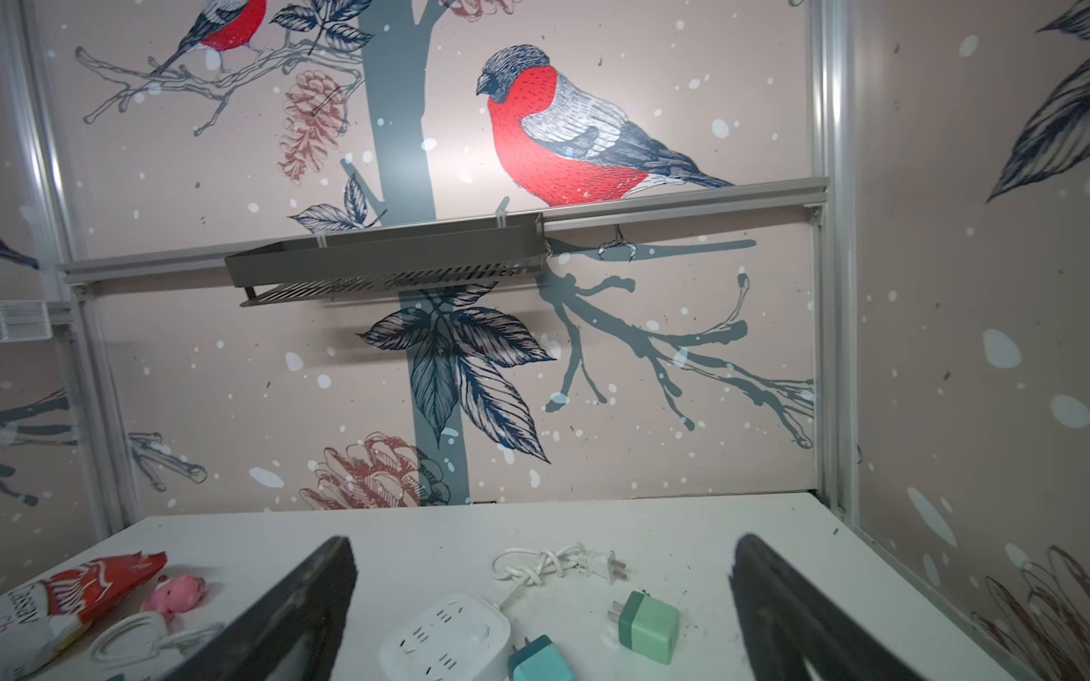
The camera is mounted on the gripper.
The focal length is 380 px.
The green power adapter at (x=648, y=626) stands 3 centimetres high.
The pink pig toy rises 3 centimetres from the tabletop.
